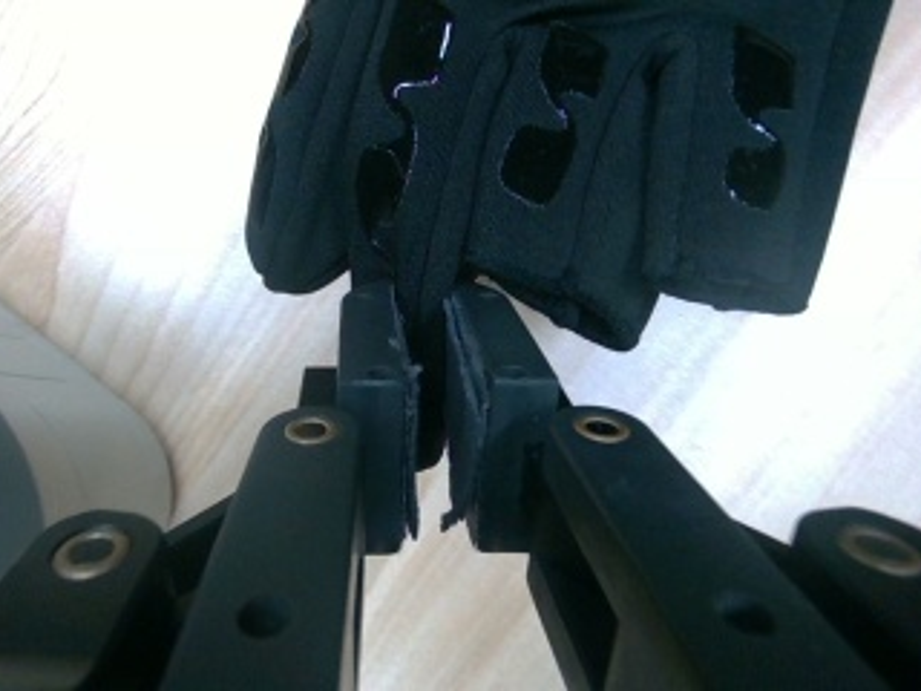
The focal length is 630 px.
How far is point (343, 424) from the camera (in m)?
0.076
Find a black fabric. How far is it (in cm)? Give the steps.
Location: (582, 151)
Endpoints: (251, 205), (833, 205)
Apparent size = 833 - 251 = 582 px
True size ~ 8.4 cm
Distance = focal length * true size / apparent size = 630 * 8.4 / 582 = 9.1 cm
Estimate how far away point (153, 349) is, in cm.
17.4
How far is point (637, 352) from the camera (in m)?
0.163
